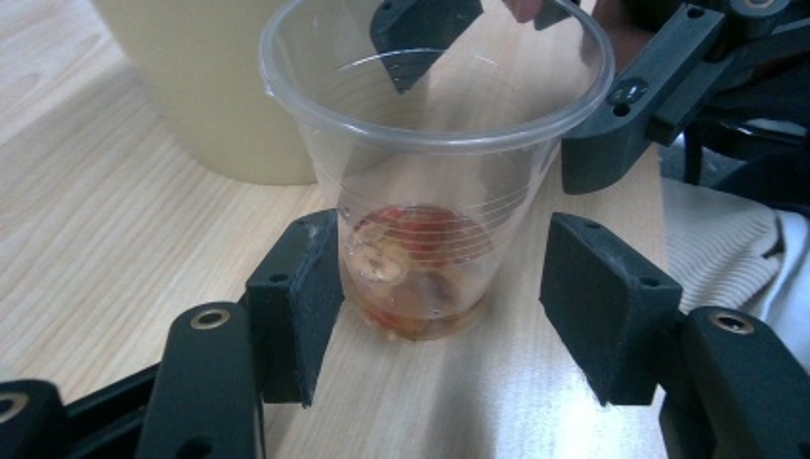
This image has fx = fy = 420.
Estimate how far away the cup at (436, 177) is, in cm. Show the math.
Physical span ≈ 9.1 cm
Edges: (436, 50), (436, 337)
Apparent span = 337 - 50 = 287 px
Distance from the camera = focal length · physical span / apparent span = 420 · 9.1 / 287 = 13.3 cm
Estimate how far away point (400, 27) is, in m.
0.11
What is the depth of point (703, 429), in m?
0.06
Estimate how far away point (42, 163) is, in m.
0.20
